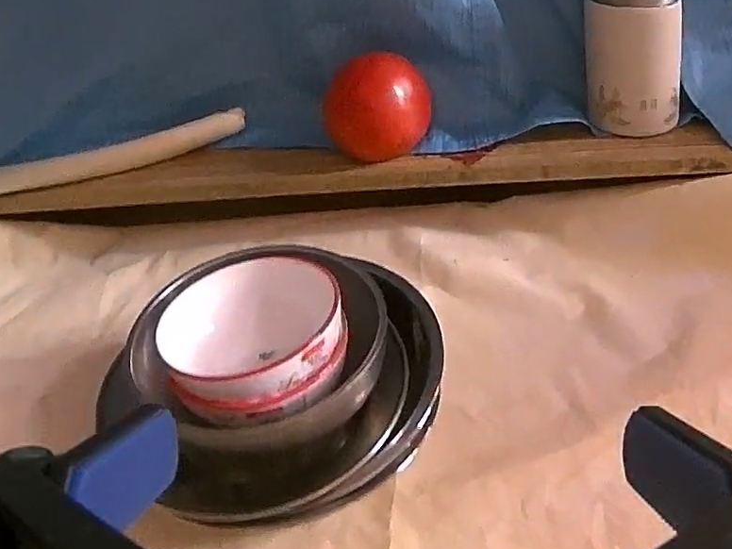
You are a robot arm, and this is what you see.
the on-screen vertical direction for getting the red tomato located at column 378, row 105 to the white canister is up
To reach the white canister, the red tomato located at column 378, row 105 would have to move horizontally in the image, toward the right.
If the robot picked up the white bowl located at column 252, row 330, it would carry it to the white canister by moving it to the right in the frame.
